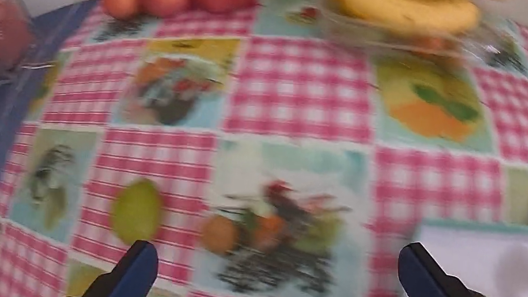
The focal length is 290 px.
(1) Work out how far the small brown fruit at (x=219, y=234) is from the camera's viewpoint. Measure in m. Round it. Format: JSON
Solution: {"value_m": 0.18}
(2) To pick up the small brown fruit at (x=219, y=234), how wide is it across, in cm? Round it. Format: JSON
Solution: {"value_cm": 3}
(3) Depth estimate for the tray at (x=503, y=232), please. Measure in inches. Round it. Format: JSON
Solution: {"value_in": 6}
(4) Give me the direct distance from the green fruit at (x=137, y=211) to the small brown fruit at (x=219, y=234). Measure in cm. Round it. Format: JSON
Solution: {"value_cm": 6}
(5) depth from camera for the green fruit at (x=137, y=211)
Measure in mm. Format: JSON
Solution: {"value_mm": 184}
